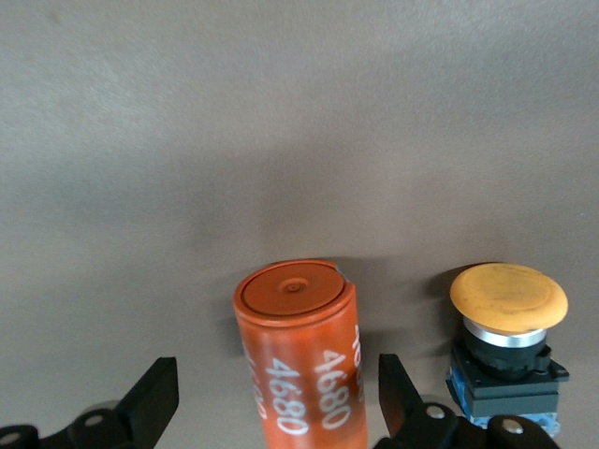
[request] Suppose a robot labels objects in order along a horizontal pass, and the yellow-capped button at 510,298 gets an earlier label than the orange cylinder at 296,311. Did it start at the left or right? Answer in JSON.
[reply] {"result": "right"}
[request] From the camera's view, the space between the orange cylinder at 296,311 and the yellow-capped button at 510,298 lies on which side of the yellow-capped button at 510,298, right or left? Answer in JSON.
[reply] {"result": "left"}
